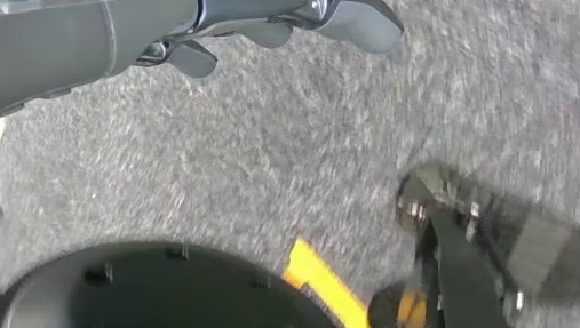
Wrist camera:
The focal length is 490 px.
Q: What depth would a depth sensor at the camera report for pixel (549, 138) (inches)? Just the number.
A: 9.0
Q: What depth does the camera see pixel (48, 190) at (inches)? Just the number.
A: 21.0
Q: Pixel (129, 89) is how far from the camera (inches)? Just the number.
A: 16.7
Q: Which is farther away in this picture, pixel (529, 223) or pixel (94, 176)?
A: pixel (94, 176)
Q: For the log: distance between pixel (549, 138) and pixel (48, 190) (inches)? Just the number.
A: 19.4
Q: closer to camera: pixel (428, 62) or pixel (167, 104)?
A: pixel (428, 62)
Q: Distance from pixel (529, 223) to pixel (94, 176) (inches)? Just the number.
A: 15.2
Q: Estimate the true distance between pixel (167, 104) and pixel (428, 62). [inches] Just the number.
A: 8.5
